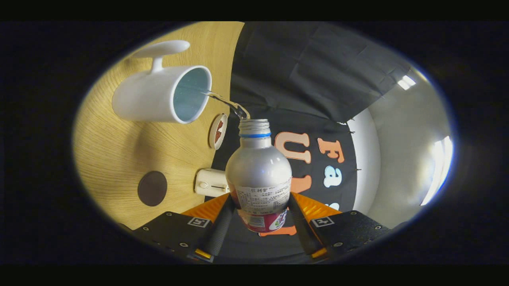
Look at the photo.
Query: The dark round coaster near (152,185) vs the white cup near (160,95), which is nearer the lens?
Result: the white cup
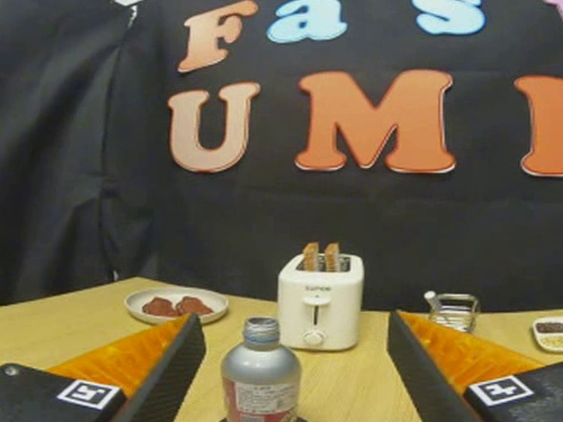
Query: The plate near (171,293) vs the silver bottle near (261,364), which is nearer the lens?
Result: the silver bottle
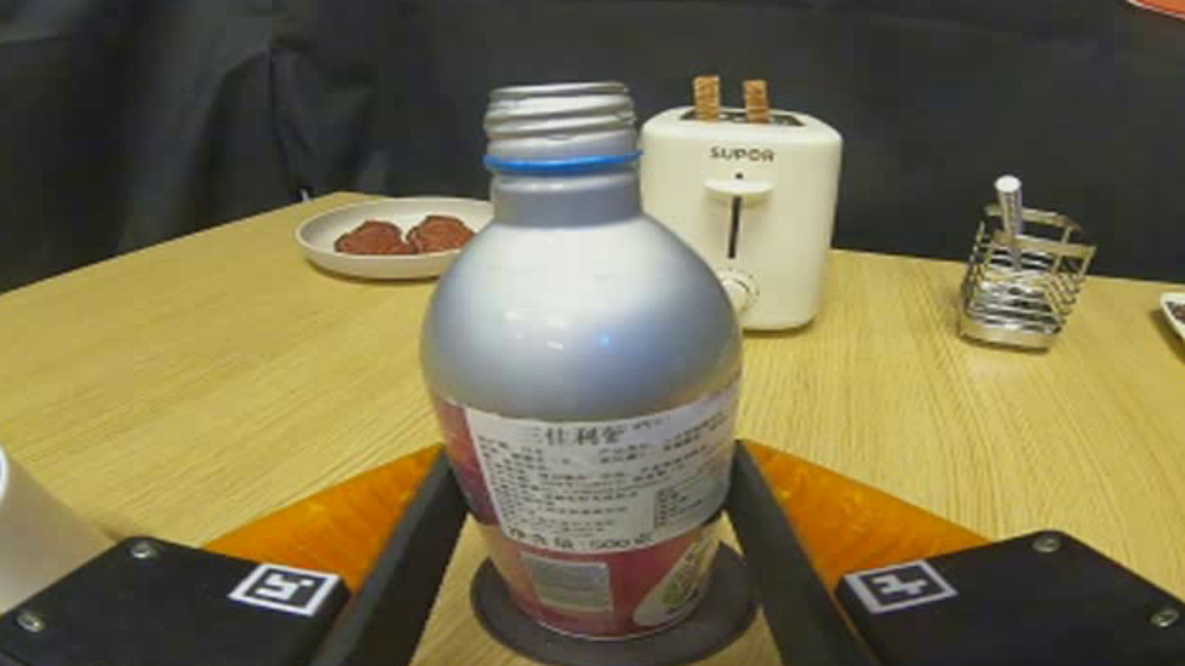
Query: The small white dish near (404,209) vs the silver bottle near (584,333), which is nearer the lens?
Result: the silver bottle
